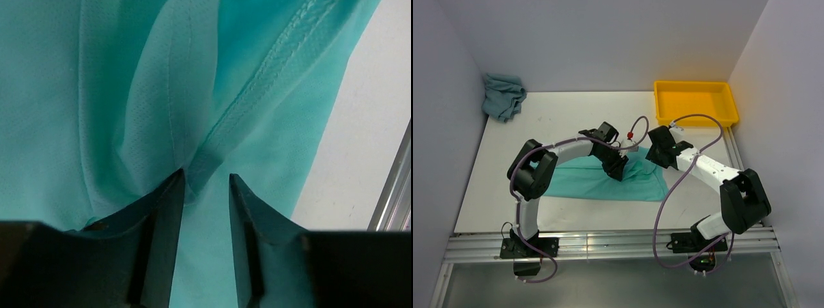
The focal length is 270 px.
the shirt at (171, 103) offset from the fingertips along pointing direction	2.3 cm.
the shirt at (171, 103) horizontal side vs hand	Left.
